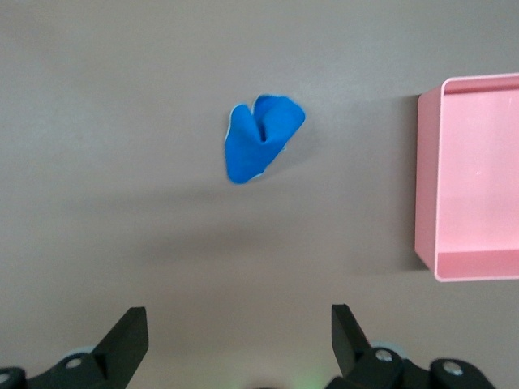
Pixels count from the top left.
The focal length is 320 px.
**Question:** How far would my fingertips travel in a straight line to get to the blue cloth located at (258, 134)?
**Answer:** approximately 37.0 cm

